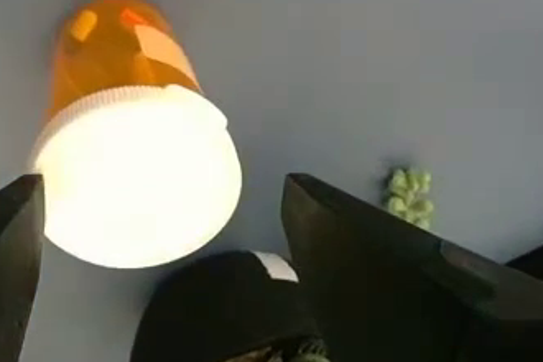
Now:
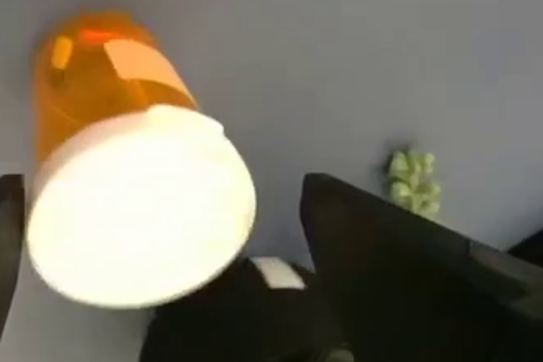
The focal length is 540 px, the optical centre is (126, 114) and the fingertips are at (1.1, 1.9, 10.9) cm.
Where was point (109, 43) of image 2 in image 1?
[131, 24]
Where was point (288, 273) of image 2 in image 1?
[285, 268]
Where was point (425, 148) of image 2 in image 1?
[423, 169]
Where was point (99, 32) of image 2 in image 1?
[120, 12]
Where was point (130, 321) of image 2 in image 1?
[130, 295]
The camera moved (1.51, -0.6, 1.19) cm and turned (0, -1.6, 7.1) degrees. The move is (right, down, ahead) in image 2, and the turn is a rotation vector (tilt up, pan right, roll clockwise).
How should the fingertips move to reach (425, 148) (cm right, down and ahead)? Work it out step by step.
Same point in image 1: (423, 169)
Lens distortion: small
Without the rotation = (423, 169) rotated by (0, 1.6, -7.1) degrees = (448, 131)
Shift in x = 448 - 425 = 23 px
Pixels from centre = 448 - 126 = 322 px
Depth = (focal length · move right - pixels from centre · move ahead) / shift = (540 · 1.51 - 322 · 1.19) / 23 = (815.4 - 383.18) / 23 = 432.22 / 23 = 18.8 cm
Right of the camera = (x - centre x) · depth / focal length = (425 - 126) · 18.8 / 540 = 10.4 cm
Down from the camera = (y - centre y) · depth / focal length = (148 - 114) · 18.8 / 540 = 1.2 cm
From the fingertips = (right, down, depth) - fingertips = (10.4, 1.2, 18.8) - (1.1, 1.9, 10.9) = (9.3, -0.7, 7.9) cm
Would the fingertips close on that exact spot? no
